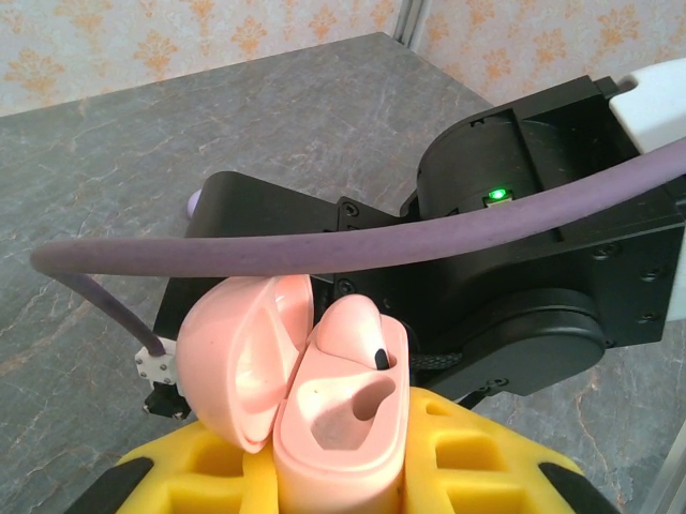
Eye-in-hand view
Question: How distant is the glossy seated earbud @ column 359, row 333 from pixel column 271, row 127? Use cm. Roughly is fine.
Answer: 52 centimetres

Question: How far away does the glossy seated earbud @ column 359, row 333 sit from the point where this was shot? Use cm. Roughly is fine.
Answer: 8 centimetres

Question: What's the distance from my viewpoint to pixel column 605, row 216? Use cm. Roughly is fine.
Answer: 10 centimetres

Question: By what amount is pixel column 271, row 127 deeper than pixel column 176, row 179? Use cm. Roughly is fine.
Answer: 9 centimetres

Question: What depth would a depth sensor at the camera report for pixel column 475, row 312? Use cm. Roughly is fine.
Answer: 12 centimetres

Question: Distance of pixel column 36, row 18 from the lens? Use cm. Roughly is fine.
Answer: 45 centimetres

Question: Given pixel column 23, row 293 and pixel column 44, row 481, return the one farther from the camera.
Answer: pixel column 23, row 293

Question: Please estimate how far pixel column 44, row 481 lies from pixel column 36, row 18. Use cm. Roughly is fine.
Answer: 46 centimetres

